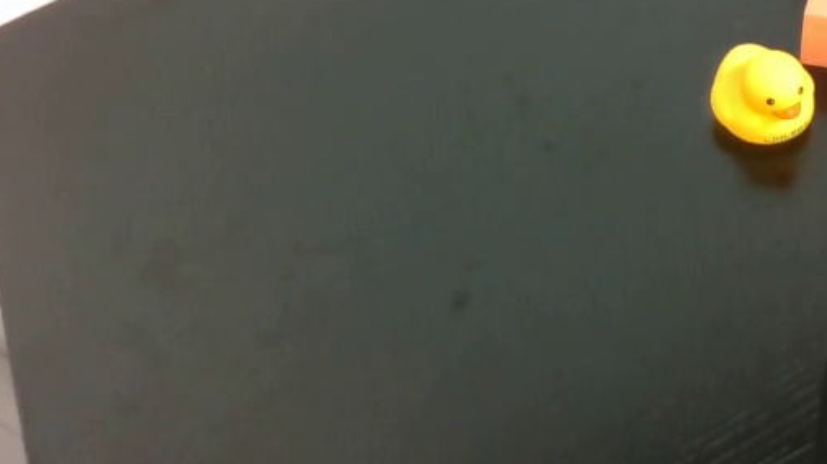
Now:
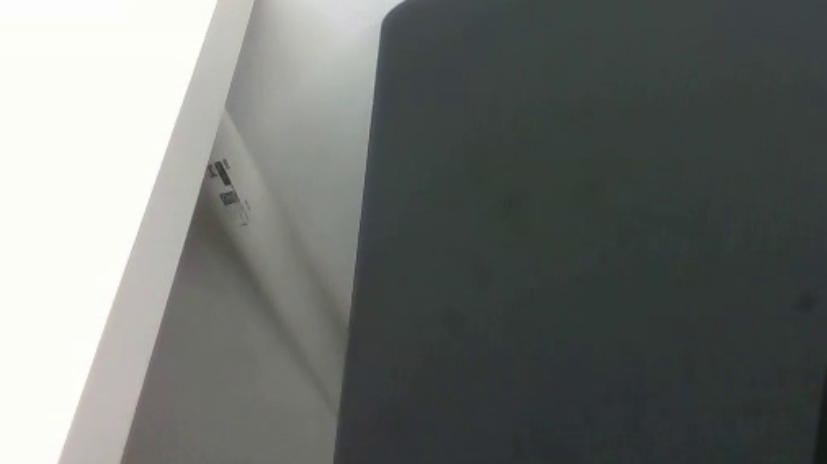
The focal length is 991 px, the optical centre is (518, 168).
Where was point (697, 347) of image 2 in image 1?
[373, 371]
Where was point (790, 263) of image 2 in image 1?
[439, 263]
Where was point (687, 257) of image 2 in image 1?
[346, 279]
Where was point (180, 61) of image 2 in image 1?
out of view
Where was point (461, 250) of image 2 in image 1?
[121, 326]
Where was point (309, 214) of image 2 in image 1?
out of view
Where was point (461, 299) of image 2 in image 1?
[134, 382]
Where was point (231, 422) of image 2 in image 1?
out of view
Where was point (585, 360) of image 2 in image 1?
[273, 414]
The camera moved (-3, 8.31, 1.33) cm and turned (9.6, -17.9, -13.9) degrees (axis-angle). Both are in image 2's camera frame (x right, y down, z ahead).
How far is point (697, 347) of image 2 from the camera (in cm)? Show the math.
In image 1: (373, 371)
Lens distortion: small
Corrected for the turn = (373, 371) rotated by (-9.6, 17.9, 13.9) degrees = (615, 545)
Disparity in y = 545 - 347 = 198 px
Pixels from centre = 545 - 168 = 377 px
Depth = (focal length * move down - pixels from centre * move ahead) / disparity = (991 * 8.31 - 377 * 1.33) / 198 = (8235.21 - 501.41) / 198 = 7733.8 / 198 = 39.1 cm
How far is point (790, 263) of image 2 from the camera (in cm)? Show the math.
In image 1: (439, 263)
Lens distortion: small
Corrected for the turn = (439, 263) rotated by (-9.6, 17.9, 13.9) degrees = (710, 454)
Disparity in y = 454 - 263 = 191 px
Pixels from centre = 454 - 168 = 286 px
Depth = (focal length * move down - pixels from centre * move ahead) / disparity = (991 * 8.31 - 286 * 1.33) / 191 = (8235.21 - 380.38) / 191 = 7854.83 / 191 = 41.1 cm
